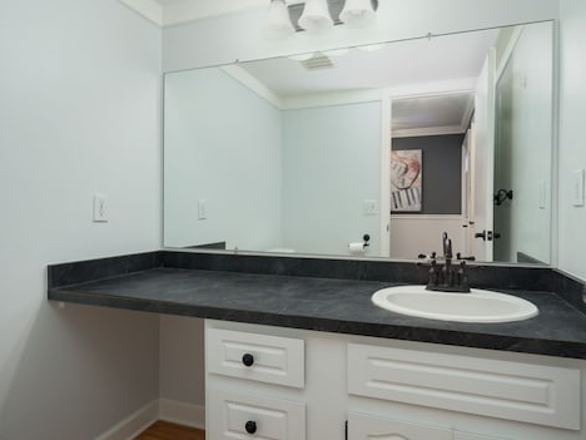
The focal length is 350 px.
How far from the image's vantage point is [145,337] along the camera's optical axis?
195cm

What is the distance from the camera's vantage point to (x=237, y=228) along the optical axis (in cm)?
185

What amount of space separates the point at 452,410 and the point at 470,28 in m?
1.40

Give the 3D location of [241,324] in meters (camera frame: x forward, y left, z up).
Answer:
(1.15, 0.16, -0.34)

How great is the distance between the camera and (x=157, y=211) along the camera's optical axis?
6.41 feet

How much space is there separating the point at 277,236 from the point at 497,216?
1020mm

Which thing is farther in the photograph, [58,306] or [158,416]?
[158,416]

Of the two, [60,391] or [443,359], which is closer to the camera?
[443,359]

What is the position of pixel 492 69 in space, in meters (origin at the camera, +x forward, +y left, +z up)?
(1.35, -0.82, 0.61)

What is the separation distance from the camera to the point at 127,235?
177 centimetres

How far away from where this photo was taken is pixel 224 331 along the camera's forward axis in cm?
116

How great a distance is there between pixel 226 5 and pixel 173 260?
53.3 inches

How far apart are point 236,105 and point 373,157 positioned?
807 millimetres

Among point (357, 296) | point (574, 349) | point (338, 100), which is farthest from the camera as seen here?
point (338, 100)

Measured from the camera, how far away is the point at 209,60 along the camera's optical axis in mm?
1859

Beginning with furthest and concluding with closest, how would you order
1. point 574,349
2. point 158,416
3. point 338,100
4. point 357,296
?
point 158,416 → point 338,100 → point 357,296 → point 574,349

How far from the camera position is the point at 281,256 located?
5.69 ft

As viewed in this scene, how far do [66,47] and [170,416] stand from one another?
6.16 ft

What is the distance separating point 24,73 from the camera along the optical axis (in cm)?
132

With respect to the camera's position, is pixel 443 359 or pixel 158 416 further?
pixel 158 416

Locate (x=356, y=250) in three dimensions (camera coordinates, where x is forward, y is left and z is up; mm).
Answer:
(1610, -303, -141)

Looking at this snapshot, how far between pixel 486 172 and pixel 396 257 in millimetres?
517

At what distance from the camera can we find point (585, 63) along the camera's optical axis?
100cm
